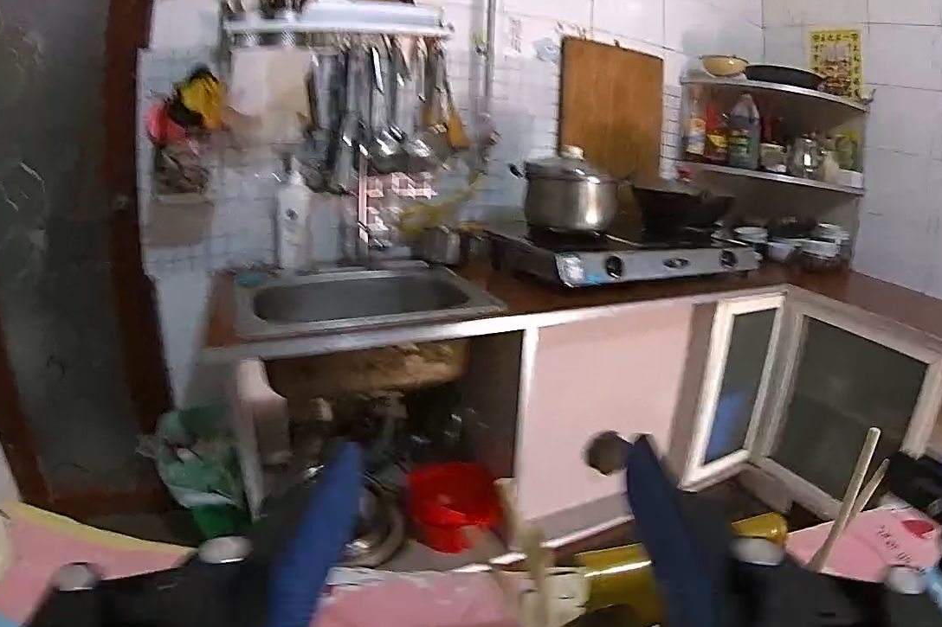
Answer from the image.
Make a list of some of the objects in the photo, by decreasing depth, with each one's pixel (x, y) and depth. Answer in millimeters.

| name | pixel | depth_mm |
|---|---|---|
| rectangular wooden cutting board | [610, 102] | 1645 |
| black wok | [666, 207] | 1435 |
| white plastic bottle | [293, 196] | 1267 |
| red plastic basin | [444, 500] | 1248 |
| silver cooking pot | [565, 193] | 1247 |
| gas stove | [622, 255] | 1217 |
| green trash bin | [194, 451] | 1153 |
| stainless steel sink | [268, 306] | 1035 |

